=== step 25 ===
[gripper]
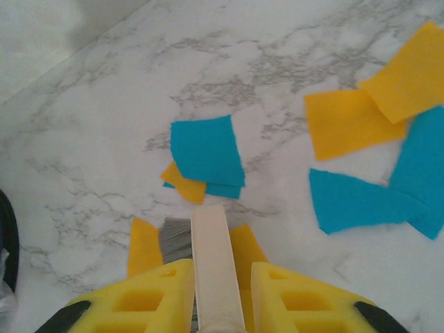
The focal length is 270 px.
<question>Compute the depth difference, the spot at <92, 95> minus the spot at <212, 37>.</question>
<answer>6.2 centimetres</answer>
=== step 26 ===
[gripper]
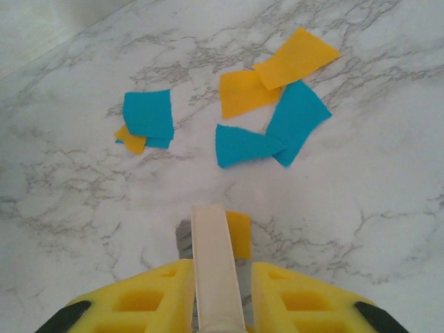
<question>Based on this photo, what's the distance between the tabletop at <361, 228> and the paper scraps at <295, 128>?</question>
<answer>9.3 centimetres</answer>
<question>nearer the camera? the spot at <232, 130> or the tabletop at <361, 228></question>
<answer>The tabletop at <361, 228></answer>
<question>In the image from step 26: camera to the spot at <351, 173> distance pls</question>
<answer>20.4 centimetres</answer>
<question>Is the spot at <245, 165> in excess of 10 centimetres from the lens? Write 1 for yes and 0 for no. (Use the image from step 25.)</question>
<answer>1</answer>
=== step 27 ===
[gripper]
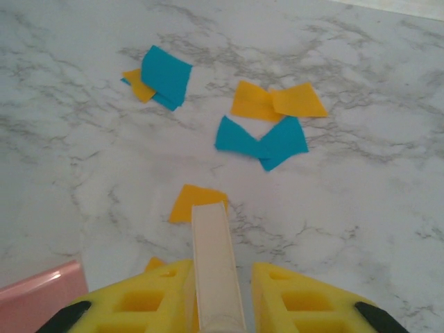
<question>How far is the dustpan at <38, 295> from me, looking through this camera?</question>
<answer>22.1 centimetres</answer>
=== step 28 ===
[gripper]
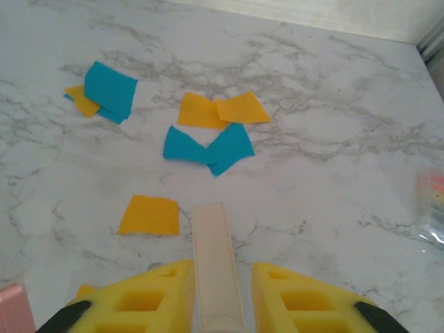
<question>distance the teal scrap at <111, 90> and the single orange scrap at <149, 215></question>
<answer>15.9 centimetres</answer>
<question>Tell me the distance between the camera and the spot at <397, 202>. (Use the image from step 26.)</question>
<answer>18.7 centimetres</answer>
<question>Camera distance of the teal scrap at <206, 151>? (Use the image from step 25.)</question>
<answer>22.8 centimetres</answer>
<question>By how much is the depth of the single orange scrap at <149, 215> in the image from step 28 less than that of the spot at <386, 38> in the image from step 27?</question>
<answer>12.6 centimetres</answer>
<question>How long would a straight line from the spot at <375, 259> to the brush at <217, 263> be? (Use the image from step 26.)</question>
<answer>14.5 centimetres</answer>
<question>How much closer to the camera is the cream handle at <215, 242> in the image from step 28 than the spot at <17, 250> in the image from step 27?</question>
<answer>14.0 centimetres</answer>
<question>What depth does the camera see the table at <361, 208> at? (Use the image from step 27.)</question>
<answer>28.3 centimetres</answer>
